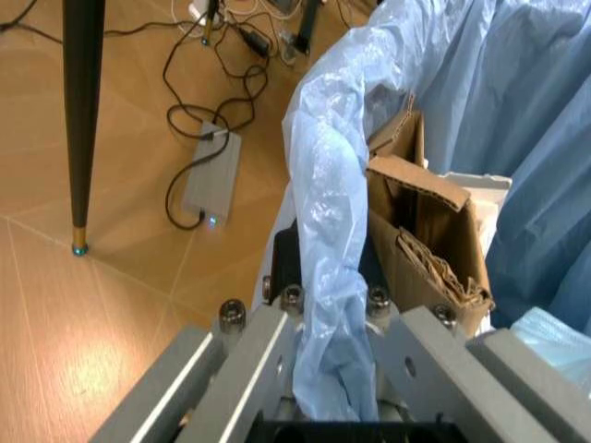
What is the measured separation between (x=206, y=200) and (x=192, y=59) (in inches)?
19.61

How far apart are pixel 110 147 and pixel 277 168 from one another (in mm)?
530

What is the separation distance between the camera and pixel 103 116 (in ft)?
2.94

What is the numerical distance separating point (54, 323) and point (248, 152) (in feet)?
2.16

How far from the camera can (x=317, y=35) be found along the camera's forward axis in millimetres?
1534

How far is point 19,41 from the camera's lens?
87.7 centimetres

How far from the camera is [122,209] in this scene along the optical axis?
32.26 inches

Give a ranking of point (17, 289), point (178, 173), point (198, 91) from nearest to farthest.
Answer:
point (17, 289), point (178, 173), point (198, 91)

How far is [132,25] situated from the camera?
3.509 ft

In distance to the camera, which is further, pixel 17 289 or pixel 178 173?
pixel 178 173

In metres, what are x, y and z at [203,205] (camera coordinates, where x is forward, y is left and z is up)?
(0.871, 0.266, 0.043)

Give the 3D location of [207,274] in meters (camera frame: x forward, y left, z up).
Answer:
(0.848, 0.248, -0.106)

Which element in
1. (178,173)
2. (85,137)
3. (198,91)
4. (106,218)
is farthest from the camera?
(198,91)

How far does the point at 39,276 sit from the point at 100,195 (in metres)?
0.20

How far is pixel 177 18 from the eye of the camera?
117.3 cm

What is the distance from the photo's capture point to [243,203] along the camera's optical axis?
98.1 centimetres

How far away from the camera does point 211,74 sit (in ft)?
3.73

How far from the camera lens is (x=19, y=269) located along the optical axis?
2.223ft

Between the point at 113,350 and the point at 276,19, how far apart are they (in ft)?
4.13

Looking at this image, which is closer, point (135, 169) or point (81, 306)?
point (81, 306)

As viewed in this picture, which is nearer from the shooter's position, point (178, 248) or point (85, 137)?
point (85, 137)

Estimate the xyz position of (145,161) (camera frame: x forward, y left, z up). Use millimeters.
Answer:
(899, 452, 145)

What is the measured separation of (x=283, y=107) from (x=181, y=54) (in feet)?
1.37
